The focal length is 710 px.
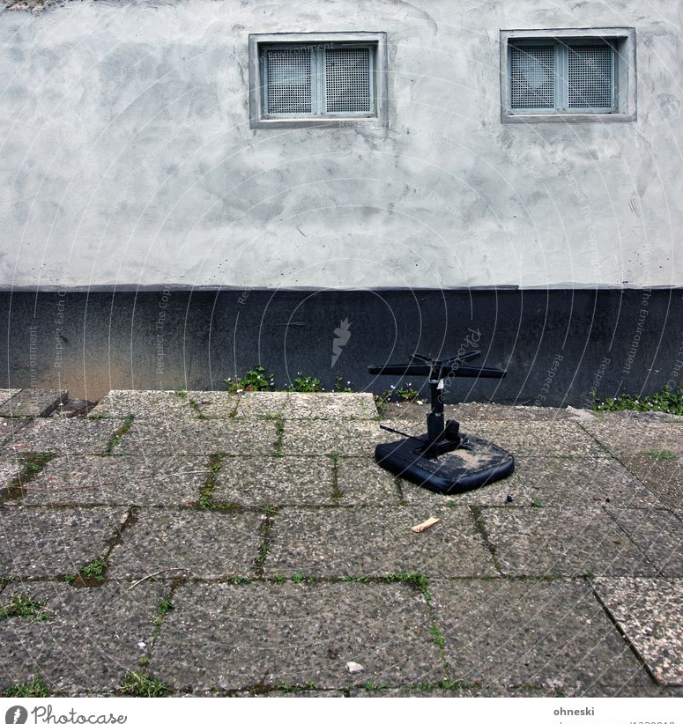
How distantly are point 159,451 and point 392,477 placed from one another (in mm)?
1500

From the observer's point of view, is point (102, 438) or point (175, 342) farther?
point (175, 342)

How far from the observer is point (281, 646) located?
8.18 feet

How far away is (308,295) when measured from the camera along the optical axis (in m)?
5.83

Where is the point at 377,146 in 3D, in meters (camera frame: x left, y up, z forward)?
(-0.29, 1.70, 5.65)

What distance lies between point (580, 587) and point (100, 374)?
14.4 ft

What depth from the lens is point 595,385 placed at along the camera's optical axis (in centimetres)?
599

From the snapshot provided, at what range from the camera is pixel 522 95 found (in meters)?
5.72

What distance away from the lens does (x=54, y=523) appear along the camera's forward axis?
11.2 ft

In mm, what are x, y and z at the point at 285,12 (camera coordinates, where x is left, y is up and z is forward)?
(436, 2699, 5529)

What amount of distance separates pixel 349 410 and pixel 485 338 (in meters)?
1.35

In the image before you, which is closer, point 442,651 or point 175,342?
point 442,651

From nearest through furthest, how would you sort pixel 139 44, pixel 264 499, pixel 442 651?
pixel 442 651, pixel 264 499, pixel 139 44

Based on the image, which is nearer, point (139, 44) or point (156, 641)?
point (156, 641)

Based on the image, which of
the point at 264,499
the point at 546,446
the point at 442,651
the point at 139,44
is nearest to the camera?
the point at 442,651

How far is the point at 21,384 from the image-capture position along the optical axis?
5974 mm

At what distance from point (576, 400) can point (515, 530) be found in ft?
9.48

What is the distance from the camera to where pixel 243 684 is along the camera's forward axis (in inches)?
90.4

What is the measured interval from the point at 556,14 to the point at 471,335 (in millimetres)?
2568

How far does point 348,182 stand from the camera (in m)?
5.70

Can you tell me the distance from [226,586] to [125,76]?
435 centimetres

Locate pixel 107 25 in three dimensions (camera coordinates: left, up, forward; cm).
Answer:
(182, 262, 555)

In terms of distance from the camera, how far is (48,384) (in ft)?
19.6
